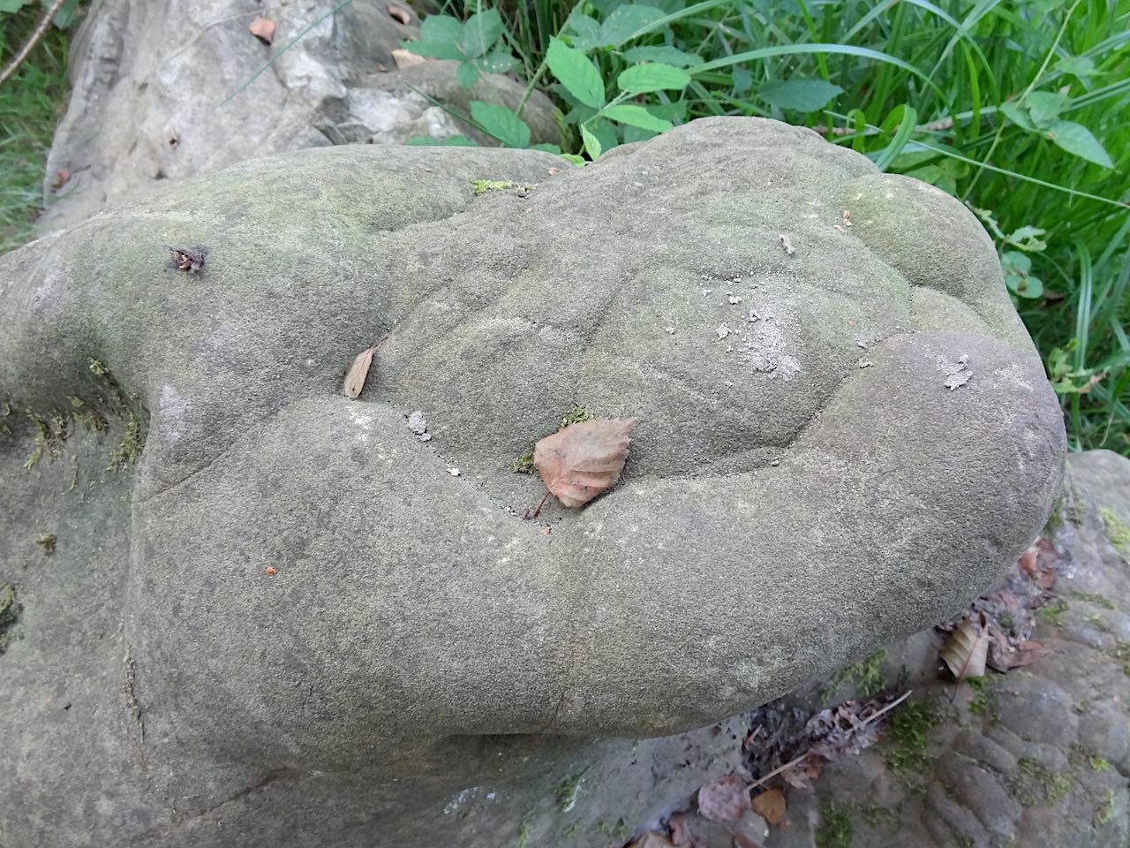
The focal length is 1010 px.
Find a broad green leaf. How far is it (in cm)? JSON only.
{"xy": [799, 94], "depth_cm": 77.3}
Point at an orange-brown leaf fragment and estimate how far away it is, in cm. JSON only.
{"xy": [583, 458], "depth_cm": 43.6}
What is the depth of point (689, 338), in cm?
44.6
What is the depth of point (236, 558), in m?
0.430
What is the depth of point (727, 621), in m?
0.401
